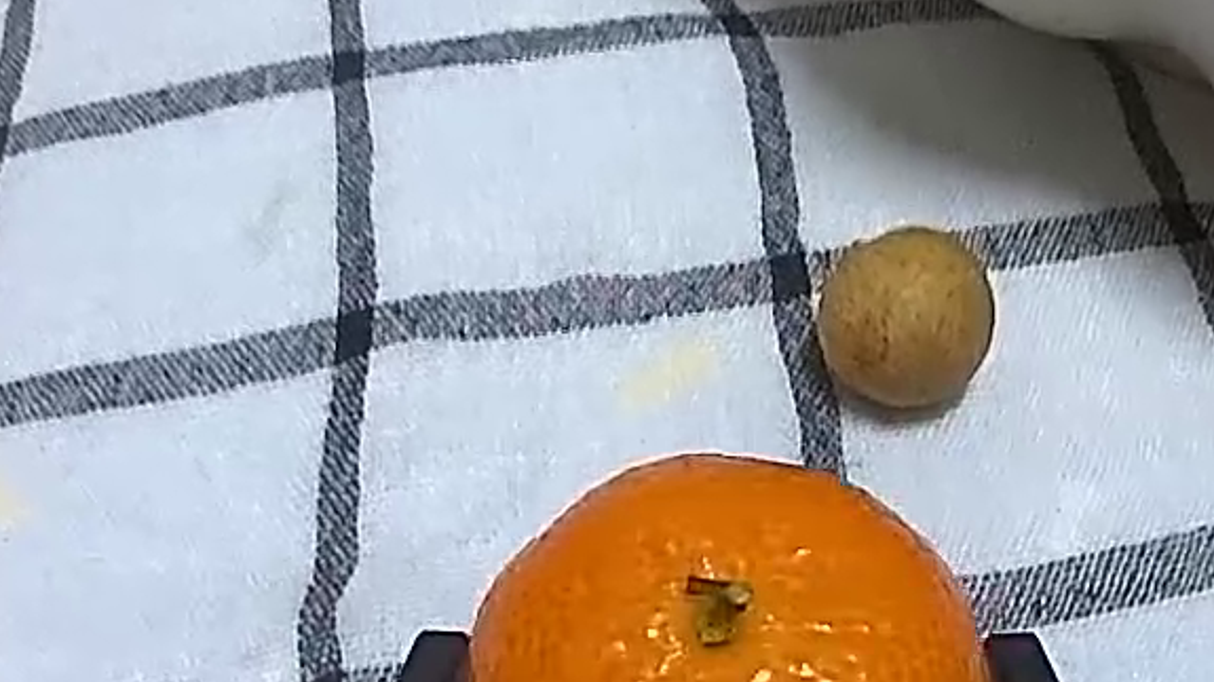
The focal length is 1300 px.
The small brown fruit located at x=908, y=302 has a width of 2.2 cm.
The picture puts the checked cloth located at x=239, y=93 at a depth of 19.6 cm.
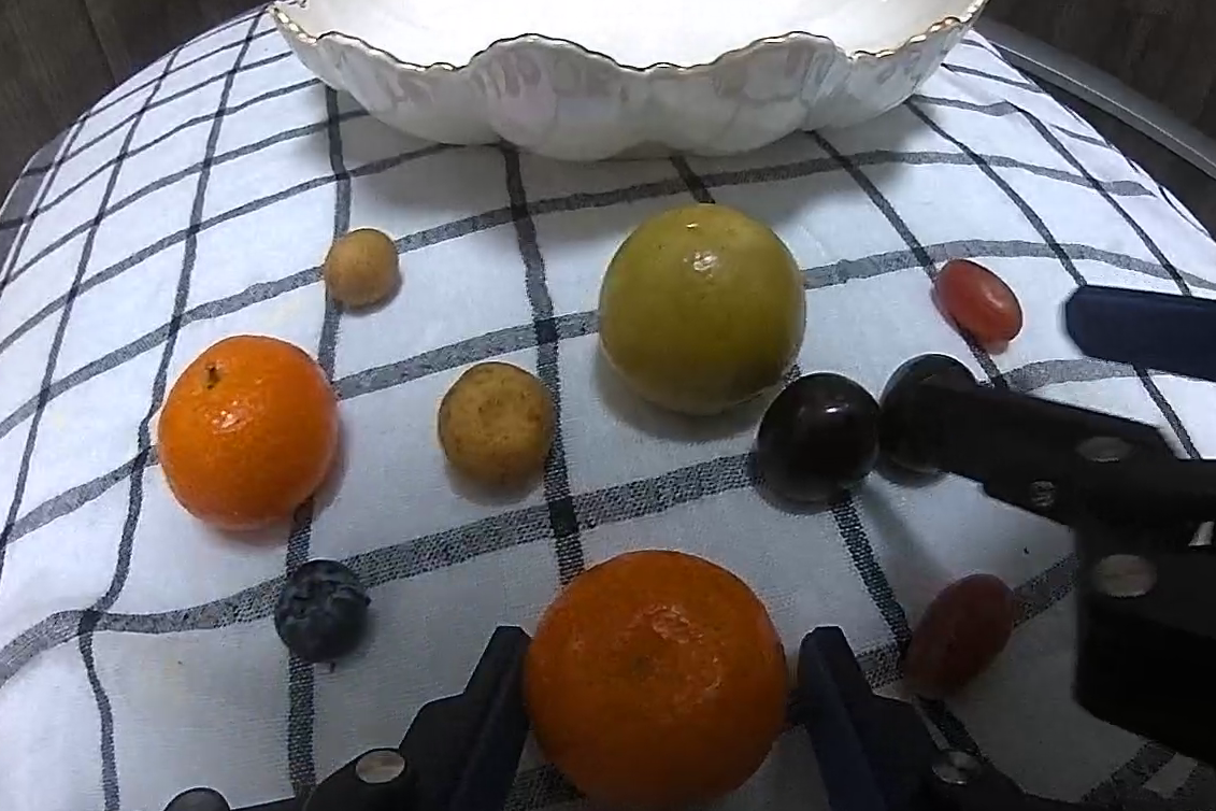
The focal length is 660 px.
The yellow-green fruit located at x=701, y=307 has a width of 4.5 cm.
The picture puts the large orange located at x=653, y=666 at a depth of 9.4 cm.
